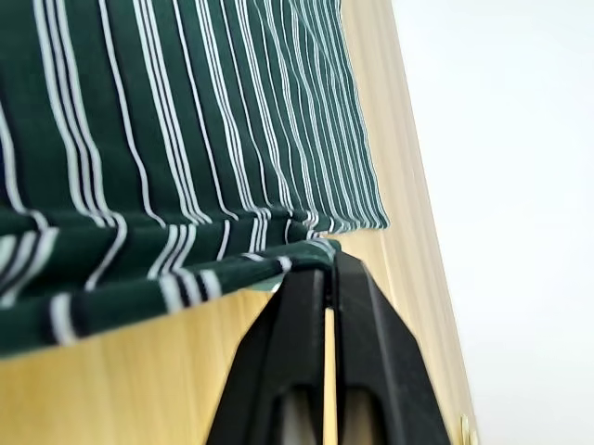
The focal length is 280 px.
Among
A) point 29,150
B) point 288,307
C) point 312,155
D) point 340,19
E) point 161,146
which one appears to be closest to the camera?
point 288,307

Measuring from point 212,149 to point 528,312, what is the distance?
0.722m

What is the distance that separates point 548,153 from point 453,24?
35.7cm

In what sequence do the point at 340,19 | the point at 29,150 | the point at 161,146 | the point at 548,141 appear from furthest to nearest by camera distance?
the point at 548,141 → the point at 340,19 → the point at 161,146 → the point at 29,150

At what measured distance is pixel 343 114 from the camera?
1.079 feet

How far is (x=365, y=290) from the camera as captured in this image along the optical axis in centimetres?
7.3

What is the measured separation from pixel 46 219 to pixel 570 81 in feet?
2.730

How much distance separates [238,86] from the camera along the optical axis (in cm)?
17.8

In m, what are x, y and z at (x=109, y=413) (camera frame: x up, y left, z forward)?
(-0.073, 0.078, 0.115)

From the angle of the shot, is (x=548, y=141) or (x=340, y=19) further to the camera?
(x=548, y=141)

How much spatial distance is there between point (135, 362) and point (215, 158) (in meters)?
0.107

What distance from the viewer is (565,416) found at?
564mm

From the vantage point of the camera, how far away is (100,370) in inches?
4.54

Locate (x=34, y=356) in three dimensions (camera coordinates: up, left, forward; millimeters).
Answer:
(-43, 95, 100)

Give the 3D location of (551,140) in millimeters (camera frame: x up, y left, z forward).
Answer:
(197, -514, 570)

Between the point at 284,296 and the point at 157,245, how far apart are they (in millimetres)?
73

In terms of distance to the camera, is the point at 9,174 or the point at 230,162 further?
the point at 230,162

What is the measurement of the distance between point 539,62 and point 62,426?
864 mm

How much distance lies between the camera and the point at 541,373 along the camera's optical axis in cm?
58.5

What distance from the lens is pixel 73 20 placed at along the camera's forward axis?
0.109 metres

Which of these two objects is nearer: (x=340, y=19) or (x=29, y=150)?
(x=29, y=150)

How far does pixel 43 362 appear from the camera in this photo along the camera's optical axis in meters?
0.102

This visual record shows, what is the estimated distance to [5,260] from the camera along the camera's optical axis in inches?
3.27
